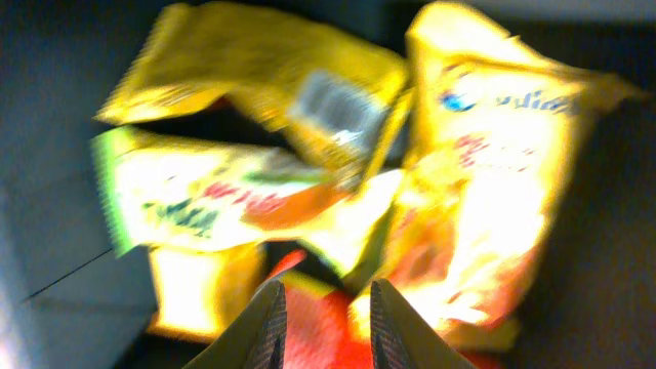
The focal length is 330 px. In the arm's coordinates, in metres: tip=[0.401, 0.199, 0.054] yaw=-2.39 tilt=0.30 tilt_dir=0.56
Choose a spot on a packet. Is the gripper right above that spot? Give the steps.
Packet: at (313, 81)
Going straight down, the gripper lands at: (354, 238)
Offset right in the image: about -0.013 m
Offset up in the image: about 0.058 m
Image right, in the arm's axes = (cos(yaw), sin(yaw)) = (cos(-2.39), sin(-2.39)) = (-0.731, -0.683)
Image up, in the arm's axes = (-sin(yaw), cos(yaw)) = (0.683, -0.731)
Move = offset right * image right + offset up * image up = -0.013 * (-0.731, -0.683) + 0.058 * (0.683, -0.731) = (0.049, -0.034) m
Goal = tip + move = (0.401, 0.199) + (0.049, -0.034) = (0.450, 0.165) m
Length of the move = sqrt(0.049^2 + (-0.034)^2) = 0.060 m
Lined up (within 0.02 m)? 0.060 >= 0.02, so no
